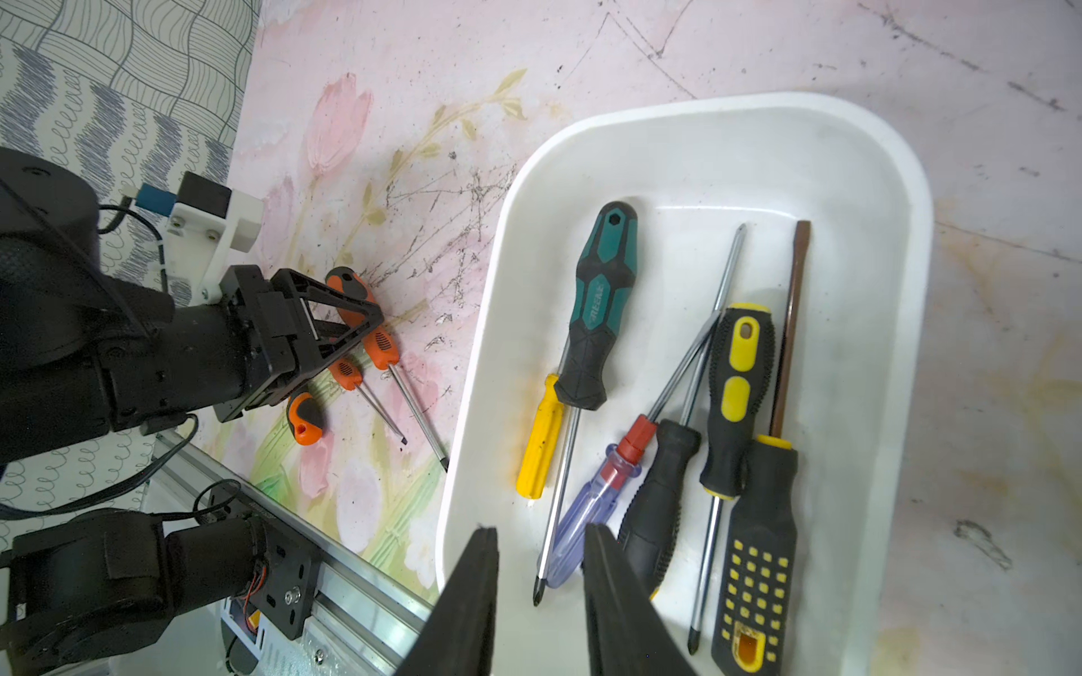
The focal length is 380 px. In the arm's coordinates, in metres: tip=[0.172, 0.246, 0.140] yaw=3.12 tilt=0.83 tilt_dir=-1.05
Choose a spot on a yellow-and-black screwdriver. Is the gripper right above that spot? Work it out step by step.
Yellow-and-black screwdriver: pixel (737, 375)
Where the gripper would land: (645, 486)
Offset right in the image ≈ 0.045 m
Offset up in the image ≈ 0.048 m
Image right, in the arm's axes = (cos(yaw), sin(yaw)) = (cos(3.12), sin(3.12)) = (-1.000, 0.022)
Image up, in the arm's axes = (-sin(yaw), cos(yaw)) = (-0.022, -1.000)
Move = offset right × image right + offset up × image up = 0.045 × (-1.000, 0.022) + 0.048 × (-0.022, -1.000) = (-0.046, -0.047) m
Target = tip + move = (0.172, 0.246) + (-0.046, -0.047) = (0.126, 0.199) m
Length of the move = √((-0.046)² + (-0.047)²) = 0.066 m
Lined up (within 0.02 m)? 0.066 ≥ 0.02, so no
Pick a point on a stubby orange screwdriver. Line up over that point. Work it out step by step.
Stubby orange screwdriver: pixel (305, 418)
Where the gripper would land: (645, 486)
Offset right in the image ≈ -0.303 m
Offset up in the image ≈ 0.029 m
Image right, in the arm's axes = (cos(yaw), sin(yaw)) = (cos(3.12), sin(3.12)) = (-1.000, 0.022)
Image up, in the arm's axes = (-sin(yaw), cos(yaw)) = (-0.022, -1.000)
Move = offset right × image right + offset up × image up = -0.303 × (-1.000, 0.022) + 0.029 × (-0.022, -1.000) = (0.302, -0.036) m
Target = tip + move = (0.172, 0.246) + (0.302, -0.036) = (0.474, 0.210) m
Length of the move = √(0.302² + (-0.036)²) = 0.304 m
Already lined up (within 0.02 m)? 0.304 ≥ 0.02, so no
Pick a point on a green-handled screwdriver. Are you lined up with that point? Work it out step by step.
Green-handled screwdriver: pixel (603, 293)
Where the gripper would land: (645, 486)
Offset right in the image ≈ -0.014 m
Offset up in the image ≈ 0.091 m
Image right, in the arm's axes = (cos(yaw), sin(yaw)) = (cos(3.12), sin(3.12)) = (-1.000, 0.022)
Image up, in the arm's axes = (-sin(yaw), cos(yaw)) = (-0.022, -1.000)
Move = offset right × image right + offset up × image up = -0.014 × (-1.000, 0.022) + 0.091 × (-0.022, -1.000) = (0.012, -0.091) m
Target = tip + move = (0.172, 0.246) + (0.012, -0.091) = (0.184, 0.155) m
Length of the move = √(0.012² + (-0.091)²) = 0.092 m
Lined up (within 0.02 m)? 0.092 ≥ 0.02, so no
